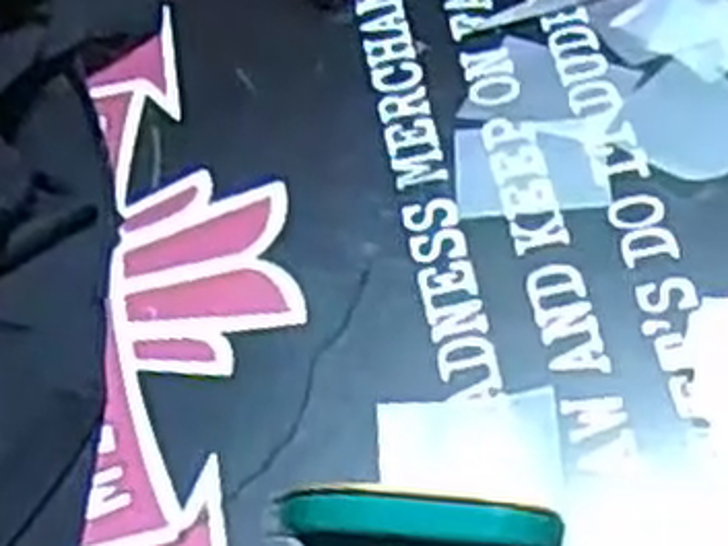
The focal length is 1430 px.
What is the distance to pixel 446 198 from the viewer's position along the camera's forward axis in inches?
23.44

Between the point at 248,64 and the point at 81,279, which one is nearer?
the point at 81,279

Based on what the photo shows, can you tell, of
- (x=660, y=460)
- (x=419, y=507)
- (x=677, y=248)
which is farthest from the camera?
(x=677, y=248)

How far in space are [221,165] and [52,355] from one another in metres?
0.12

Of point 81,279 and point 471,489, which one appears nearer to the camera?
point 471,489

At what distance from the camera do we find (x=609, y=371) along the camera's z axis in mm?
528

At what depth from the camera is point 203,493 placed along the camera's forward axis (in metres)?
0.53

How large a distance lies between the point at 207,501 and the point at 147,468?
27 millimetres

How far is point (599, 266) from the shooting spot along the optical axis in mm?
560

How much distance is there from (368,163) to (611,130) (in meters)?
0.10

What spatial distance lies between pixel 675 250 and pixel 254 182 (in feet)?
0.60

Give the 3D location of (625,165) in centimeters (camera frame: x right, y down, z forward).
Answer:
(10.9, -4.5, 58.9)

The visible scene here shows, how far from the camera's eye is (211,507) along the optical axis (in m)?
0.52

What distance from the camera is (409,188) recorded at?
602 mm

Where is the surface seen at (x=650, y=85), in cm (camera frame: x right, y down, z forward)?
(12.5, -8.2, 61.3)

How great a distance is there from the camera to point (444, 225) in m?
0.59

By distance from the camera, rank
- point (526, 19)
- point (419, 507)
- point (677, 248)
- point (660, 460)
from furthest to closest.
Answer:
point (526, 19)
point (677, 248)
point (660, 460)
point (419, 507)

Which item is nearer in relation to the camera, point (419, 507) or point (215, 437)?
point (419, 507)

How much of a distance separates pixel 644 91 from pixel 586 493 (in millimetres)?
199

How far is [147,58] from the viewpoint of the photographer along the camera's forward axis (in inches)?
26.51

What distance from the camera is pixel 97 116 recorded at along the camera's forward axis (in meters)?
0.64

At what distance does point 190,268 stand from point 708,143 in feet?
0.72

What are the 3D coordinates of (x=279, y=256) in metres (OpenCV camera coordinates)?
(-0.034, -0.007, 0.592)
